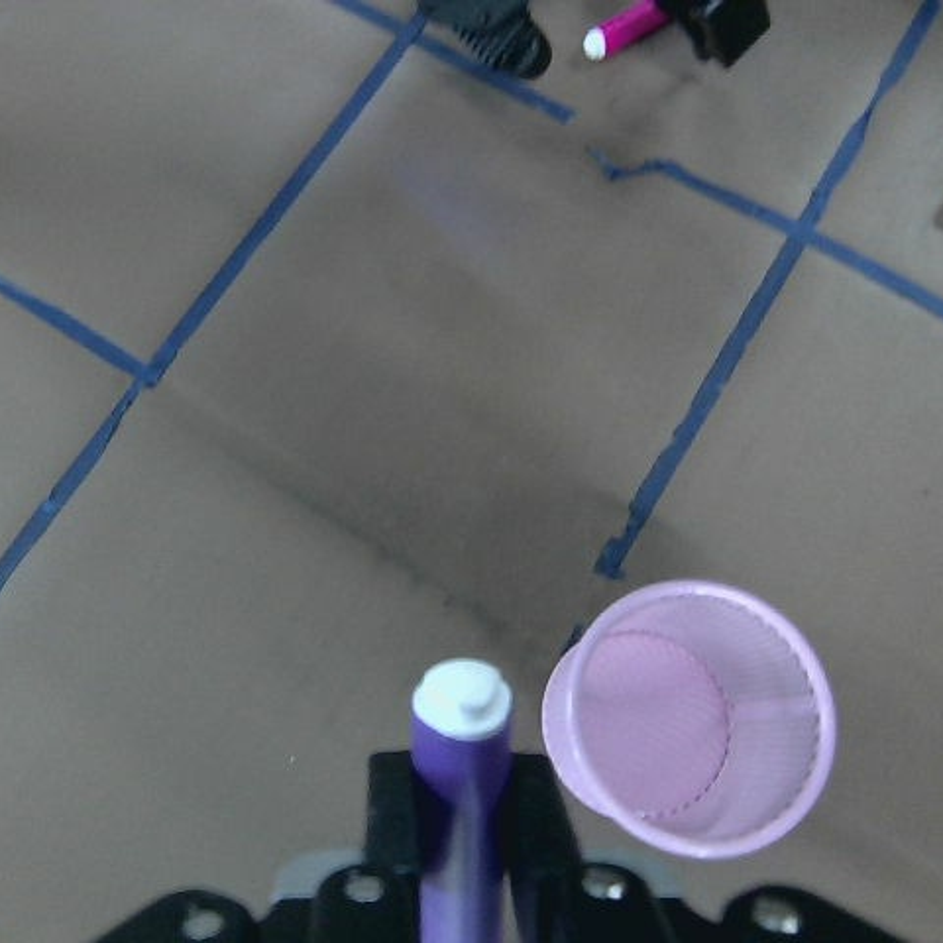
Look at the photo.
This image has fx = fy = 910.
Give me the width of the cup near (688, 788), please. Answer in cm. 9.2 cm.
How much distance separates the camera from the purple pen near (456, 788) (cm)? 14.4 cm.
